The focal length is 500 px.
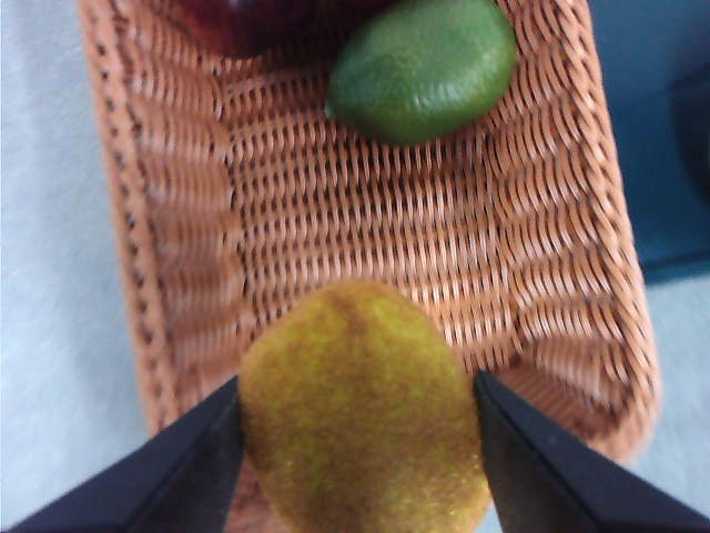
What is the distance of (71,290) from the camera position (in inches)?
10.11

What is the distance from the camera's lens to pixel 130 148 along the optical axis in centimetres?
19.9

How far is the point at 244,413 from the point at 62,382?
0.637 feet

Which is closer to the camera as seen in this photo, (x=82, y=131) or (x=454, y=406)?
(x=454, y=406)

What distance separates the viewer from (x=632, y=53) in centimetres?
26.7

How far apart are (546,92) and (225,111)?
0.151m

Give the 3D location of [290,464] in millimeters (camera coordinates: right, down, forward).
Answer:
(-14, 38, 98)

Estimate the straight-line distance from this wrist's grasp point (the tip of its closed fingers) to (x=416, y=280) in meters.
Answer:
0.133

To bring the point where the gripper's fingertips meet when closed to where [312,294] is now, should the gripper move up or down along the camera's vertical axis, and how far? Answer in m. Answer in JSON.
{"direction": "up", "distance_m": 0.023}

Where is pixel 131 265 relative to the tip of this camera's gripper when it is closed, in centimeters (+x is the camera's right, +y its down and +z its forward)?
(-9.1, -3.0, 7.3)

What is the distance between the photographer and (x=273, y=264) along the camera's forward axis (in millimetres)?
249

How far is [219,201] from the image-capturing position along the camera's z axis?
0.242 meters

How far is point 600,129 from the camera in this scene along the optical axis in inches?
7.93

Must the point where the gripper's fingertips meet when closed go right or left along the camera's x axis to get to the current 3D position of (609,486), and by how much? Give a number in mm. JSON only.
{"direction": "right", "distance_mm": 35}

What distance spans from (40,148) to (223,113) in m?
0.097

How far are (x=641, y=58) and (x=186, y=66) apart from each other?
0.231m

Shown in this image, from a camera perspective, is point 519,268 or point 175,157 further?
point 519,268

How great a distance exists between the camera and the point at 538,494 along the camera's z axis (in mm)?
85

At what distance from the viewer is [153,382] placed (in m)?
0.195

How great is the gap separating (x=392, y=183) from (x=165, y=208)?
0.108 meters

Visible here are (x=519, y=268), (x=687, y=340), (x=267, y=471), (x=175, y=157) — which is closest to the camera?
(x=267, y=471)

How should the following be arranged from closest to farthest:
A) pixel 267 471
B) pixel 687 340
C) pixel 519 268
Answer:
pixel 267 471, pixel 519 268, pixel 687 340

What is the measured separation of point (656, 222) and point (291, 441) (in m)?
0.240

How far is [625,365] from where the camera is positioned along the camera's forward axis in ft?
0.650

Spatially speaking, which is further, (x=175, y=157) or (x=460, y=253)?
(x=460, y=253)

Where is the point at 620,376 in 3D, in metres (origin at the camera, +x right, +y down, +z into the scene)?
(0.101, 0.043, 0.198)

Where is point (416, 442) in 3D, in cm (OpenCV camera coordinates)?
(1.0, 3.5, 10.0)
